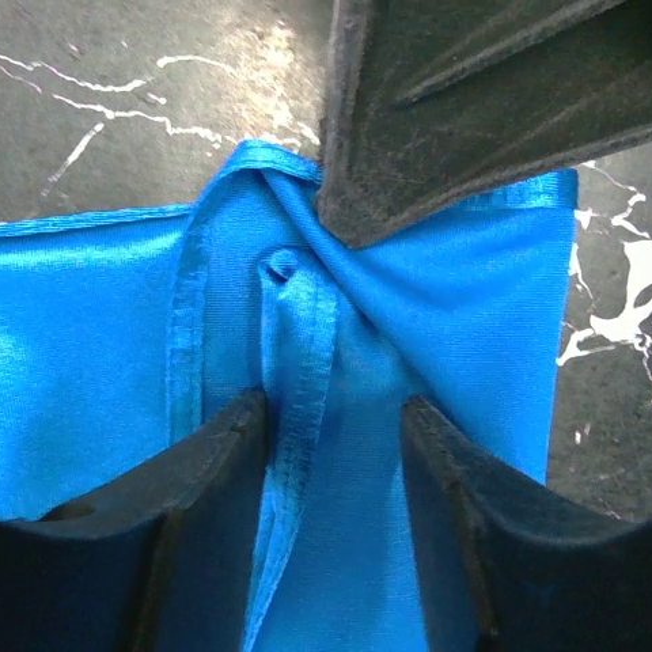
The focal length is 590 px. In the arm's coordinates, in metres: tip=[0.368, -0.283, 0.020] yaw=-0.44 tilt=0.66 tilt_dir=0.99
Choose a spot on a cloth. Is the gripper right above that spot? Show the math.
Cloth: pixel (94, 322)
Spot straight below the gripper: (331, 401)
Gap right in the picture: about -0.056 m
Gap up in the picture: about 0.022 m
Picture right, in the arm's axes = (cos(yaw), sin(yaw)) = (cos(-0.44), sin(-0.44)) = (0.905, -0.426)
Picture up, in the arm's axes = (-sin(yaw), cos(yaw)) = (0.426, 0.905)
Move = gap right * picture right + gap up * picture up = -0.056 * (0.905, -0.426) + 0.022 * (0.426, 0.905) = (-0.041, 0.044) m
New position = tip + move = (0.368, -0.283) + (-0.041, 0.044) = (0.327, -0.239) m
Distance to move = sqrt((-0.041)^2 + 0.044^2) = 0.060 m
Lined up (within 0.02 m)? 0.060 >= 0.02, so no
